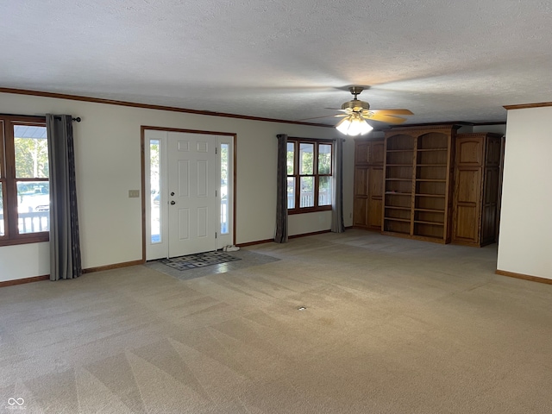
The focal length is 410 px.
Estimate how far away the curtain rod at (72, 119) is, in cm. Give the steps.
Edges: (53, 117), (81, 120)
Actual span ≈ 36.0 cm
Span in the image = √((81 - 53)² + (120 - 117)²) = 28 px
Distance from the camera = focal length × actual span / span in the image = 410 × 36.0 / 28 = 527.1 cm
